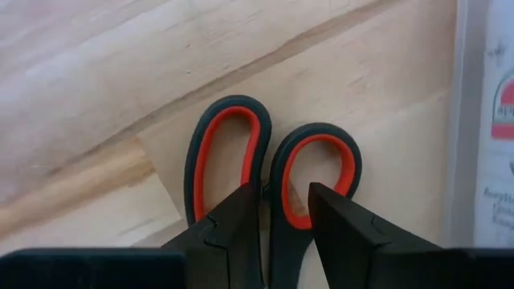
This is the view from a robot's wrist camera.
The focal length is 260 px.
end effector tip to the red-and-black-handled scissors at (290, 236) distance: 2 centimetres.
